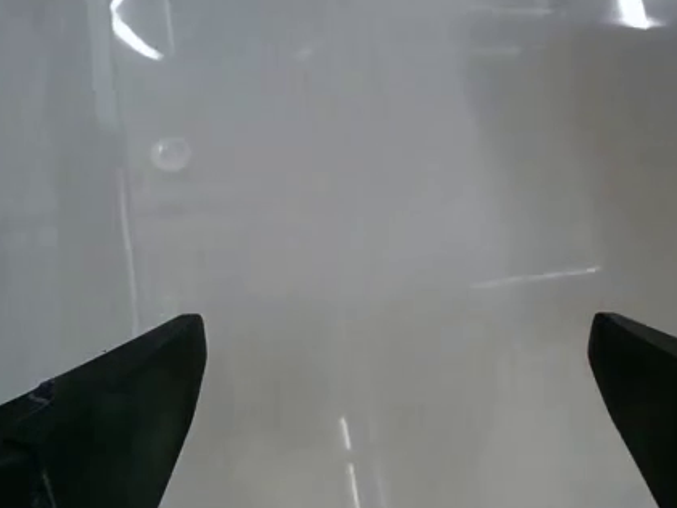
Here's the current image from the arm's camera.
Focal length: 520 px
How far off is the spot at (259, 415) from whoever took this picture? Use inches. No need to be exact. Leave out the unit. -> 10
Depth reading at the spot at (148, 266)? Use inches. No need to be exact. Leave out the unit. -> 10
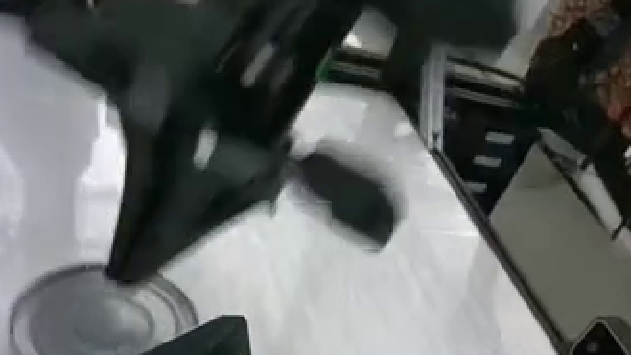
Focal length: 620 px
How far off is the spot at (624, 294) from whoever took this picture? Use inches. No need to be exact. Leave out the unit. -> 81
Depth reading at the spot at (628, 156)? Use inches. No need to be exact. Leave out the unit. -> 97
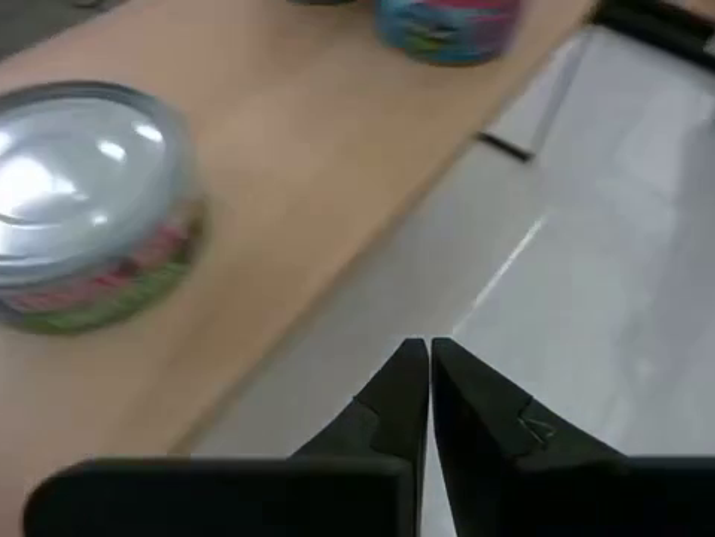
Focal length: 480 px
How far off is the spot at (116, 23) from whoever took this picture? Use inches. No need to be exact. Leave out the unit. -> 9
Depth reading at the spot at (589, 263)? Use inches. No need to be exact. Leave out the unit. -> 14
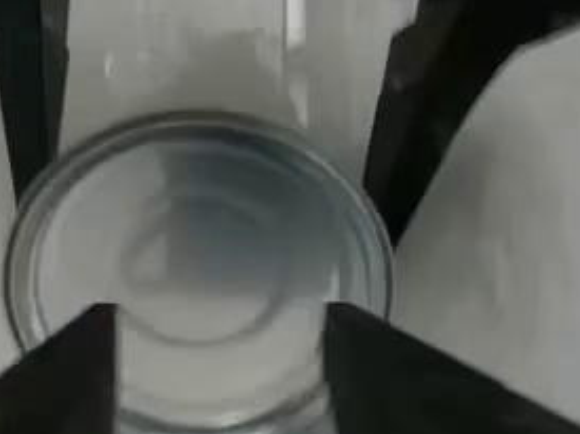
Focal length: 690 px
How far off is the spot at (484, 173) from whoever took this picture? Use inches. No need to be exact. Leave out the unit. -> 8
Depth reading at the spot at (167, 384)? Use inches. No need to be exact. Leave out the unit. -> 5
